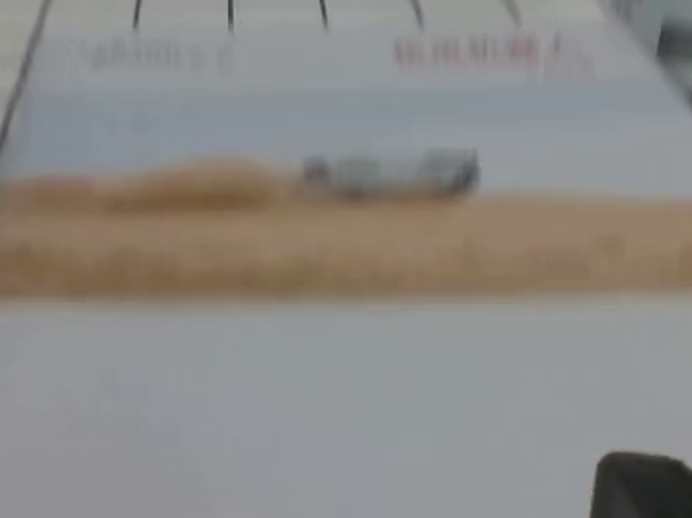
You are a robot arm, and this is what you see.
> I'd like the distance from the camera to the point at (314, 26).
In camera coordinates, the point at (314, 26) has a depth of 586 millimetres.
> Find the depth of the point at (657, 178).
The camera is separated from the point at (657, 178) by 342 millimetres.
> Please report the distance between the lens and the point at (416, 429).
From the lens, the point at (416, 429) is about 247 millimetres away.
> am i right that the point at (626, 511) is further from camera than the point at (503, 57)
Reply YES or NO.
NO.
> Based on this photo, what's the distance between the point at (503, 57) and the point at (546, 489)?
From the point at (503, 57) to the point at (546, 489) it is 211 millimetres.
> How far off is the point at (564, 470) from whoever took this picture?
By my estimate, the point at (564, 470) is 239 millimetres from the camera.
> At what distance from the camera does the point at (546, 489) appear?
The distance between the lens and the point at (546, 489) is 235 millimetres.
